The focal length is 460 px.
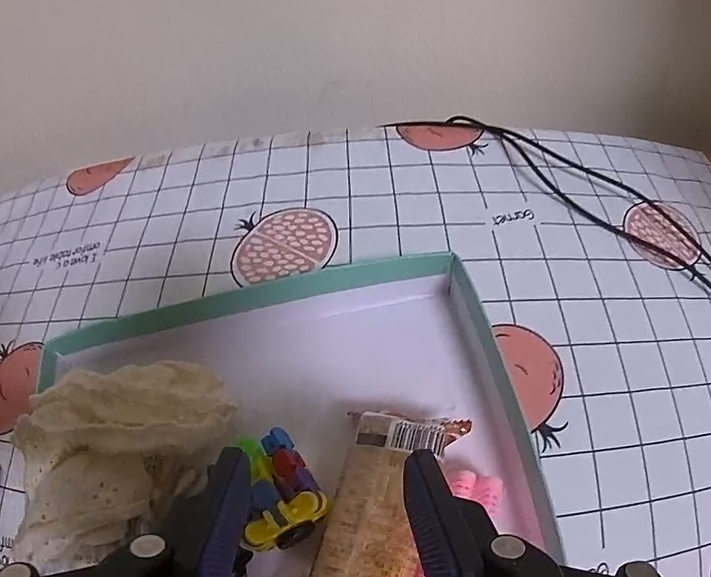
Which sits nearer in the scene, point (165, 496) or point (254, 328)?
point (165, 496)

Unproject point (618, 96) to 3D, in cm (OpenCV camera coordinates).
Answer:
(24.8, -18.7, 35.8)

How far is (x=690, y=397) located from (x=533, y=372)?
3.95 inches

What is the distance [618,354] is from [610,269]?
6.1cm

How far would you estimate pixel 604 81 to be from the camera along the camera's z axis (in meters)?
0.349

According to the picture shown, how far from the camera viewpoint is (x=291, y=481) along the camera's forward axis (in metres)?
0.163

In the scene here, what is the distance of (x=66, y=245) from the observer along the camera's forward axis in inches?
12.23

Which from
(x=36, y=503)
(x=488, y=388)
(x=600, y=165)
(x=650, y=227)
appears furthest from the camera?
(x=600, y=165)

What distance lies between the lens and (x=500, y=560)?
70 mm

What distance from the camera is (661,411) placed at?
20.1 cm

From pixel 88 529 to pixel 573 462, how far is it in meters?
0.212

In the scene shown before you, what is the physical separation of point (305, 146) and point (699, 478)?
0.342 meters

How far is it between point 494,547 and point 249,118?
0.400 m

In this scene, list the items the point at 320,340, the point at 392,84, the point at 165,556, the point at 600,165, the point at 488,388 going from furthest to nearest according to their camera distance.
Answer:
the point at 392,84, the point at 600,165, the point at 320,340, the point at 488,388, the point at 165,556

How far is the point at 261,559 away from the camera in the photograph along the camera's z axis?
0.173m

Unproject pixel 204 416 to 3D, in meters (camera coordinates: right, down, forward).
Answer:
(-0.057, 0.048, 0.164)

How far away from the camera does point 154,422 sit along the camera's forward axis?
0.502ft

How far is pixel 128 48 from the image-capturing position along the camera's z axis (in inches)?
12.98

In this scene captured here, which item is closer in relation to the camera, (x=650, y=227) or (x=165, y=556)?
(x=165, y=556)

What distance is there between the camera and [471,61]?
1.156 ft

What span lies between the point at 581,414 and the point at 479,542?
0.157 meters

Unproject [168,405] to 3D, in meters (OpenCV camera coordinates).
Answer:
(-0.070, 0.043, 0.159)

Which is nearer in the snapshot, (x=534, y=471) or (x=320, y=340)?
(x=534, y=471)
